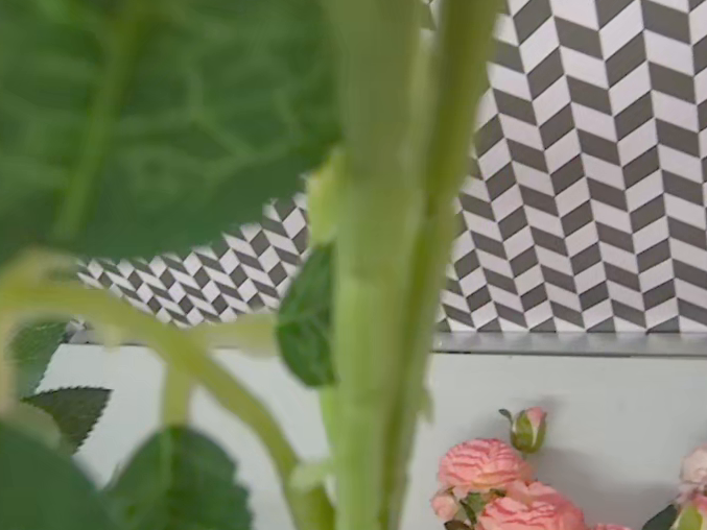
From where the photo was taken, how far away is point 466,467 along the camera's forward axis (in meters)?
0.464

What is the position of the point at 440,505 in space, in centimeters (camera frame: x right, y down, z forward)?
(5.4, 14.4, 46.9)

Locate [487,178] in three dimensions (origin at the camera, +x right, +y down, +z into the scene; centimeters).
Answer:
(9.2, -5.8, 50.3)

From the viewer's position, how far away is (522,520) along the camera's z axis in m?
0.426

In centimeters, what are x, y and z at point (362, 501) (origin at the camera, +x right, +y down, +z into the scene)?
(0.1, 2.3, 7.6)

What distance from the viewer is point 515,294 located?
22.75 inches

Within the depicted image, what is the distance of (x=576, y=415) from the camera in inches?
21.76

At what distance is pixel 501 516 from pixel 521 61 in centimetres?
25.4

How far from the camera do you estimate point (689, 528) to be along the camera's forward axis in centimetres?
40.9

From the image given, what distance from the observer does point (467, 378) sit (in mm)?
604

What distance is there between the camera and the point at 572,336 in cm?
59.5

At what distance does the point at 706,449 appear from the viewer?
47.2cm

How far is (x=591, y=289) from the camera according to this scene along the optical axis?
552 millimetres
